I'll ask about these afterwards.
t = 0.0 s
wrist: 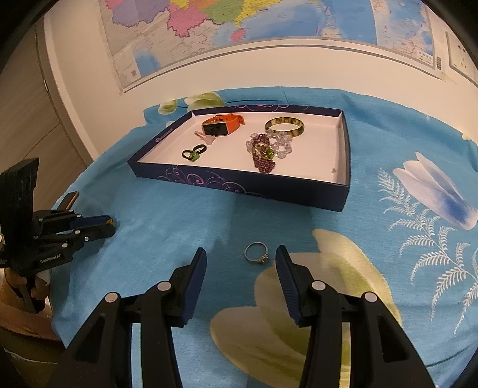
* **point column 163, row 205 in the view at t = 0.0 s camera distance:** 20.0 cm
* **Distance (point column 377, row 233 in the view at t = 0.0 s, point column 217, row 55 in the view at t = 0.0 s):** 44.1 cm
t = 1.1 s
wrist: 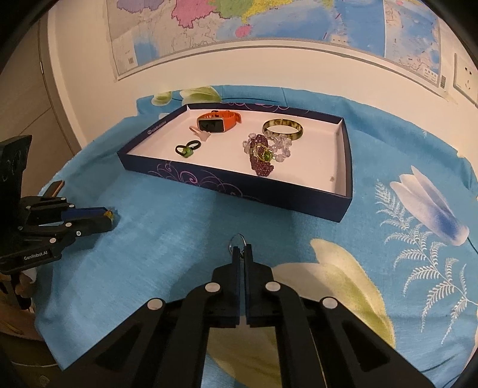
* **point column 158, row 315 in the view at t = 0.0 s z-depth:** 5.7 cm
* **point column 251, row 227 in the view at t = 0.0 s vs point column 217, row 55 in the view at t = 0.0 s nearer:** Point column 251, row 227 in the view at t = 0.0 s
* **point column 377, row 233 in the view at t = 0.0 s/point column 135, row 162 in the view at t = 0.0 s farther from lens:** Point column 135, row 162 in the view at t = 0.0 s
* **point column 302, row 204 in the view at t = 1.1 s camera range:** 14.8 cm
